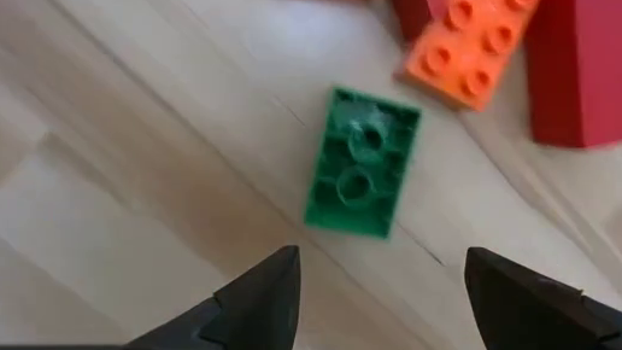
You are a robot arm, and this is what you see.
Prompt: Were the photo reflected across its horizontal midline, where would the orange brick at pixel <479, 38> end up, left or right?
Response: Right.

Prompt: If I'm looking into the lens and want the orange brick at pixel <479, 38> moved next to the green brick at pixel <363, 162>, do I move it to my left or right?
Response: Right.

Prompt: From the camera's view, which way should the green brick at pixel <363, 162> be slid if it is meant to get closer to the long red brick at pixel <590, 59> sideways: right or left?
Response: Right.

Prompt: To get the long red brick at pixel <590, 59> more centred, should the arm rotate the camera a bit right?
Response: Yes.

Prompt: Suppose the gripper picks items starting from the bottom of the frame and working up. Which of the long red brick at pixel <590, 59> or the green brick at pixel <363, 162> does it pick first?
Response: The green brick.

